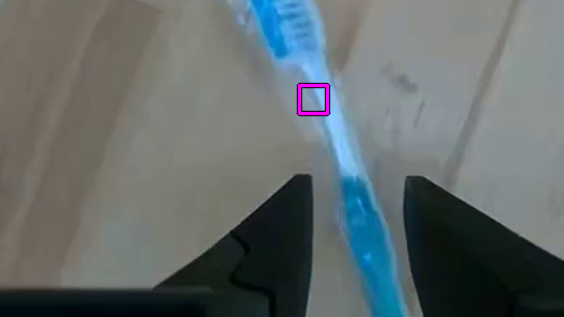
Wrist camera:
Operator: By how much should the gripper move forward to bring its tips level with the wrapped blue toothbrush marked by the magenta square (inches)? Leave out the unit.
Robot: 1.1
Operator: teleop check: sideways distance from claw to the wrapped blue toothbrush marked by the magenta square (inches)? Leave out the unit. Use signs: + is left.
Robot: +0.4
